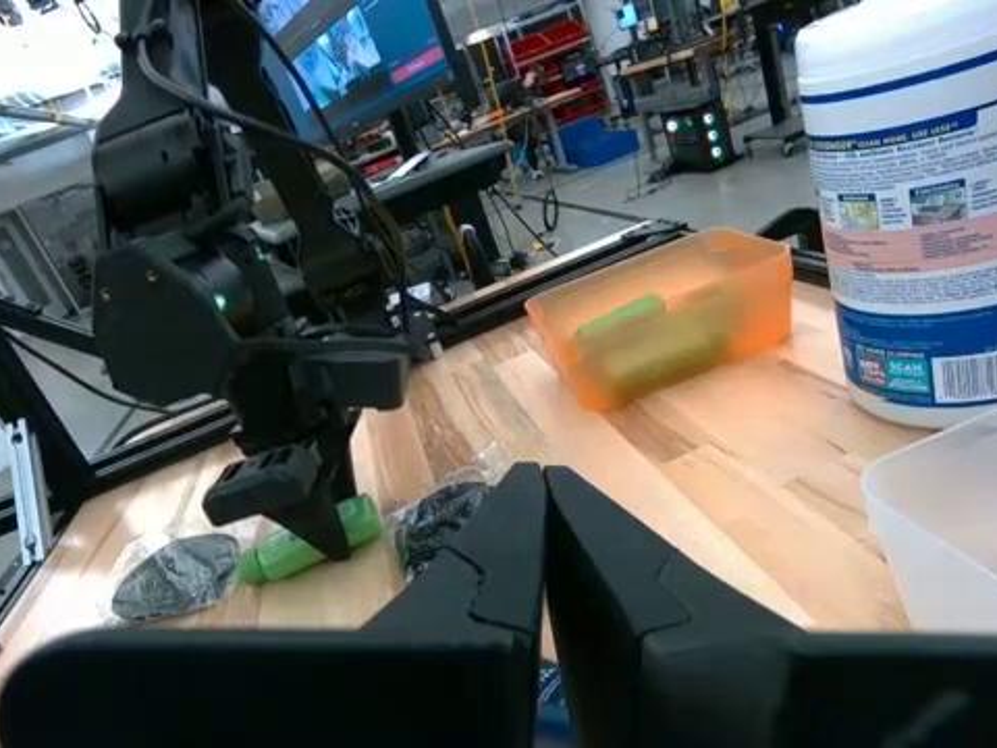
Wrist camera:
<question>how far ahead along the gripper direction is the orange bin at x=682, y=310
Round it.</question>
<answer>37 centimetres.</answer>
<question>Left or right: which way must the jaws travel to line up with the orange bin?</question>
<answer>Right.</answer>
